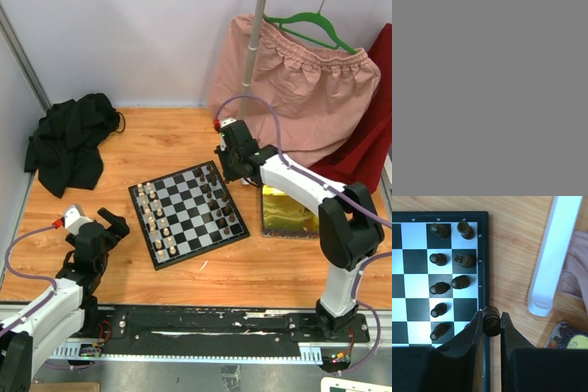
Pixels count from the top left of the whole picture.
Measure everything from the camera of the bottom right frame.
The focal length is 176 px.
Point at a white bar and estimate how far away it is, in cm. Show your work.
Position in the image: (554, 257)
Edges: (540, 250), (565, 257)
Span in the image = √((565 − 540)² + (257 − 250)²) = 26 px
Physical span ≈ 3.2 cm
Distance = focal length × physical span ÷ span in the image = 176 × 3.2 ÷ 26 = 21.7 cm
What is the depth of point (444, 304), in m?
0.229
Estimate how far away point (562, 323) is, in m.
0.246
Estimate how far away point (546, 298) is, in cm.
22.6
